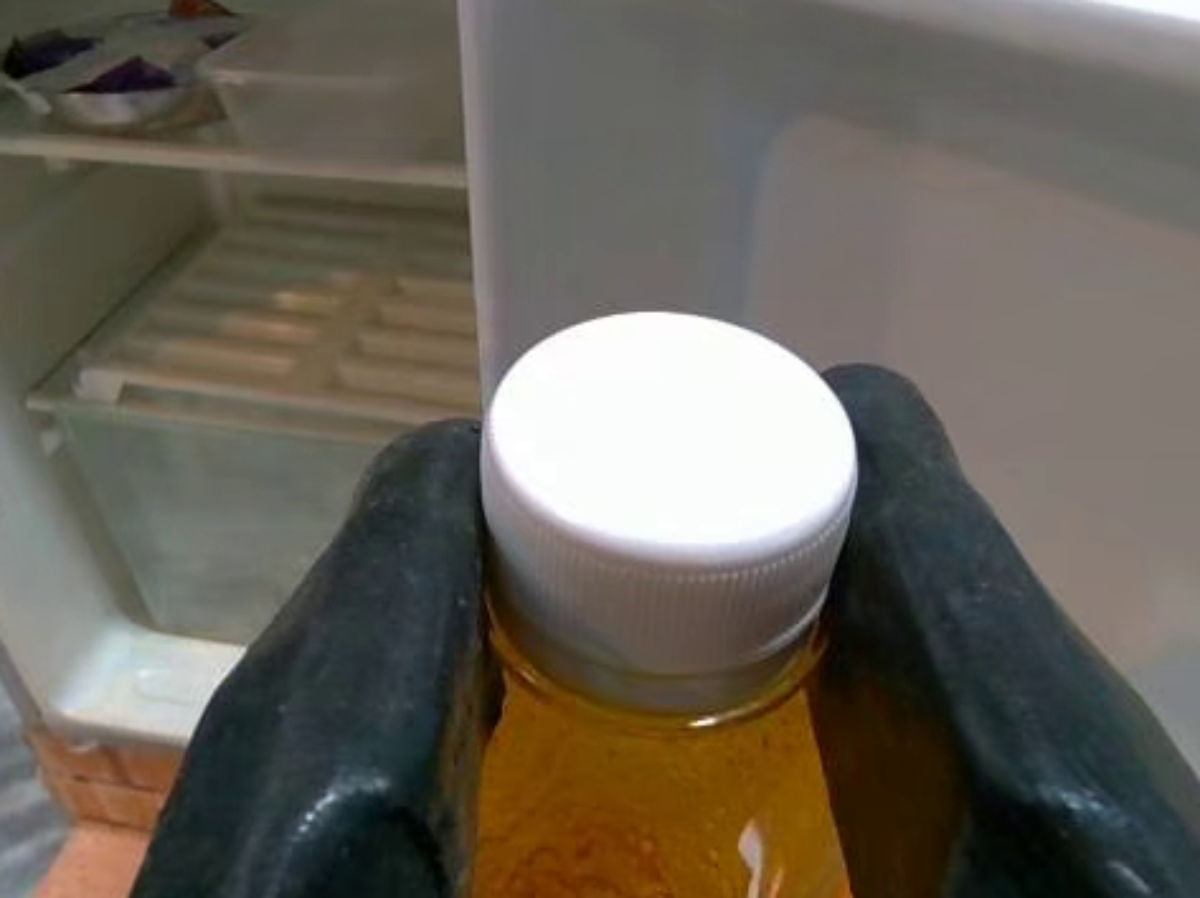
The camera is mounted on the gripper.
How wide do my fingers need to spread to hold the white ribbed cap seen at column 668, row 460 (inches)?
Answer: 1.0 inches
